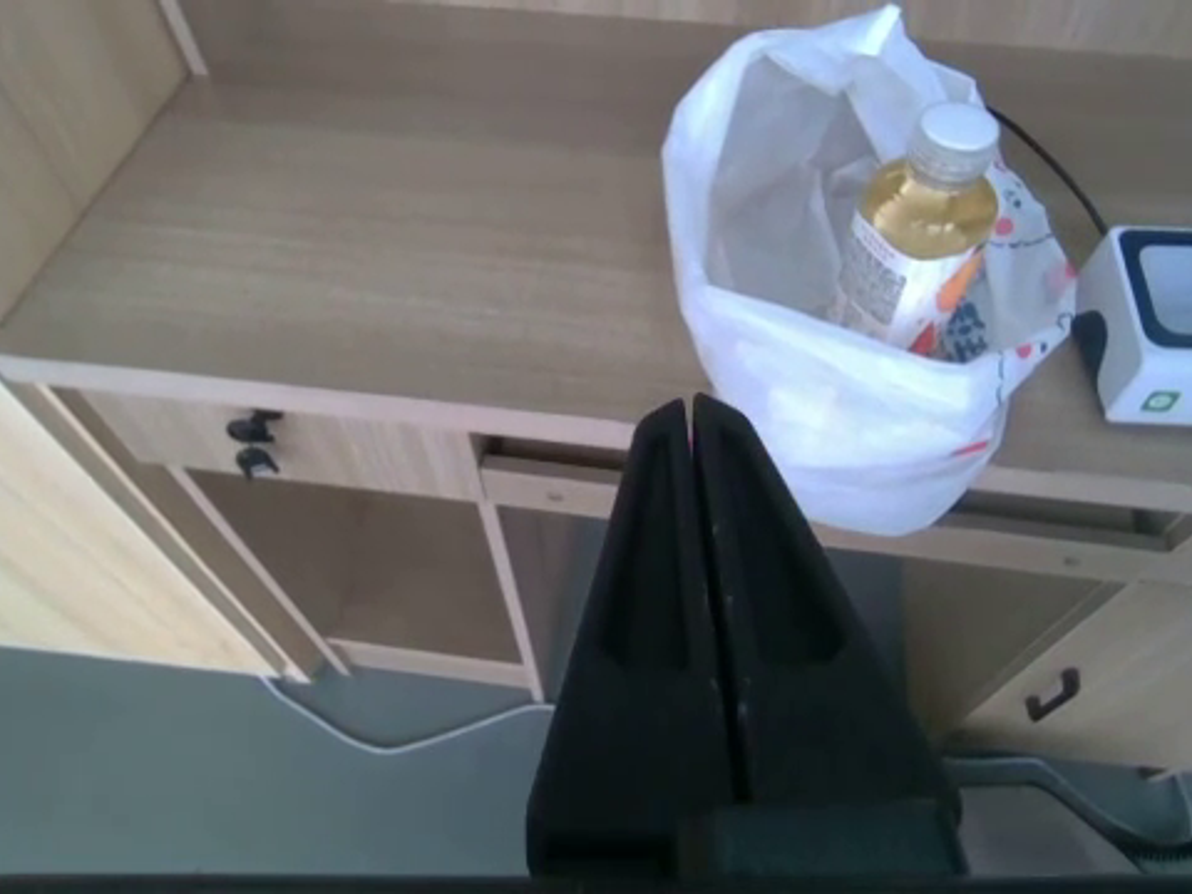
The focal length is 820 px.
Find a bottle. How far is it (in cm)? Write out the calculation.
Location: (925, 214)
Opposite edges: (864, 197), (979, 243)
Size in the image = √((979 - 864)² + (243 - 197)²) = 124 px
Actual size ≈ 6.4 cm
Depth = focal length × actual size / size in the image = 820 × 6.4 / 124 = 42.3 cm
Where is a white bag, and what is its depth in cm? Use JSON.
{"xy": [875, 418], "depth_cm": 43.8}
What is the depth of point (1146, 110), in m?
0.710
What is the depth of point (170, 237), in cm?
61.4
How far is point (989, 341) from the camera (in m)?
0.530
